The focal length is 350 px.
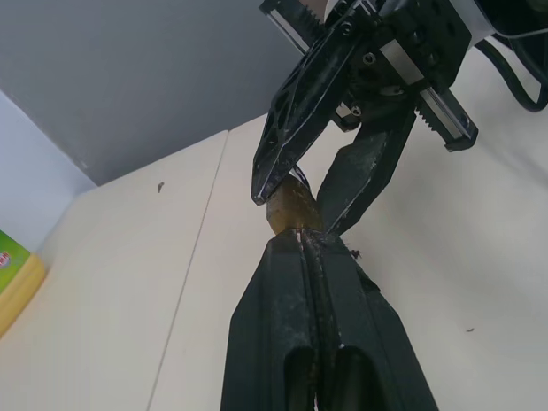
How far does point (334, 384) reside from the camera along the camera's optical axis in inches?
2.38

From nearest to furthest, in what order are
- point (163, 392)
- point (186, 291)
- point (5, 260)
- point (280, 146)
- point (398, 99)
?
point (280, 146) < point (398, 99) < point (163, 392) < point (186, 291) < point (5, 260)

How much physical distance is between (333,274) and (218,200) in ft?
1.31

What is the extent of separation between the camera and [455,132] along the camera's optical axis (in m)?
0.14

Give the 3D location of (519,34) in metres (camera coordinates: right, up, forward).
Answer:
(0.086, 0.060, 0.122)

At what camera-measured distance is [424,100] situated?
13.6cm

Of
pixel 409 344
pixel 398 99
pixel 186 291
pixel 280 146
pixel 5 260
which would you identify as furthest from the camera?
pixel 5 260

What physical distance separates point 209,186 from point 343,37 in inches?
15.61

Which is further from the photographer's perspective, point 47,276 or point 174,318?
point 47,276

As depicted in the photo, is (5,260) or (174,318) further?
(5,260)

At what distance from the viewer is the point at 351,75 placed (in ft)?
0.44

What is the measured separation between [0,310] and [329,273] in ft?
1.95

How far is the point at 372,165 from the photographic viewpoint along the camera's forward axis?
123 mm

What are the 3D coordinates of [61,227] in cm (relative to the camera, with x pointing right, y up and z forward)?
(-42.6, -4.4, 69.0)

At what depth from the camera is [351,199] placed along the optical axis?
11.8cm

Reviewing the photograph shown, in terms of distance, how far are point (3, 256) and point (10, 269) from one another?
0.071 ft

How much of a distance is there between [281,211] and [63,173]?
0.79 metres

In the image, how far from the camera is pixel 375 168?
12.2 cm

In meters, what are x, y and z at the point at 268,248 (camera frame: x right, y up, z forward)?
(-0.001, -0.010, 0.080)

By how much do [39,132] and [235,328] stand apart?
2.723ft

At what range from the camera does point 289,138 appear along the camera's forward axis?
108 millimetres

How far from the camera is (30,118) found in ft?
2.25
